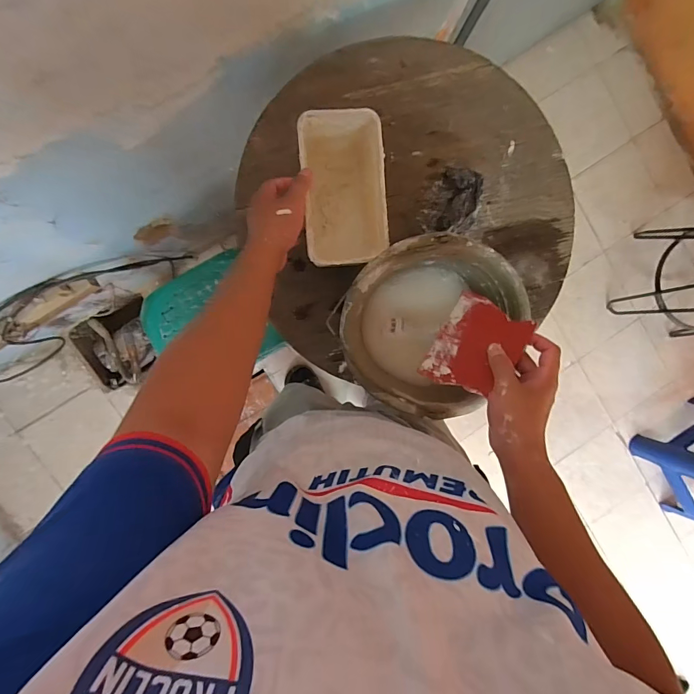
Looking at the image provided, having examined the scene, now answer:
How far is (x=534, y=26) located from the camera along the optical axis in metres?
1.473

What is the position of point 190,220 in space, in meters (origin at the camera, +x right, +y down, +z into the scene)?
(-0.412, -0.332, 1.044)

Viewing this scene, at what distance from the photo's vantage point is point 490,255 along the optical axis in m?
0.542

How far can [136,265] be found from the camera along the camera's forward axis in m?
1.118

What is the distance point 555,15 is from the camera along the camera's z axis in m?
1.456

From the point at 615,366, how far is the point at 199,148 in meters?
1.699

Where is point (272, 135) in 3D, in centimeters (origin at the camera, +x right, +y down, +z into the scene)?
(-12.1, -34.0, 64.0)

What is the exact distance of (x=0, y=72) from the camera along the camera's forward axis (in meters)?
0.417

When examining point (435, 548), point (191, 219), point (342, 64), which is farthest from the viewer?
point (191, 219)

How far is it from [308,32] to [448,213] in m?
0.376

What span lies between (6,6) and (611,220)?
1847mm

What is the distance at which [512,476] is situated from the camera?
43.2cm

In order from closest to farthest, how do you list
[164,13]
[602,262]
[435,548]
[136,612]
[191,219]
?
1. [136,612]
2. [435,548]
3. [164,13]
4. [191,219]
5. [602,262]

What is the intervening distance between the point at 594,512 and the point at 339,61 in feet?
6.527

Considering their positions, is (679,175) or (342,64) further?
(679,175)

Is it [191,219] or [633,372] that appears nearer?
[191,219]

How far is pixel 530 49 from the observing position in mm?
1546

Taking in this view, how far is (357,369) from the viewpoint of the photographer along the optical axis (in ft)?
1.748

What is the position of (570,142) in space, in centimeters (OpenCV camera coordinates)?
(88.1, -80.4, 156.8)

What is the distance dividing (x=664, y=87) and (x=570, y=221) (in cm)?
150.8

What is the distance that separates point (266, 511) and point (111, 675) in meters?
0.126

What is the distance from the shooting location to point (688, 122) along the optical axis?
5.297ft

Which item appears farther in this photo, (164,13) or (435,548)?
(164,13)
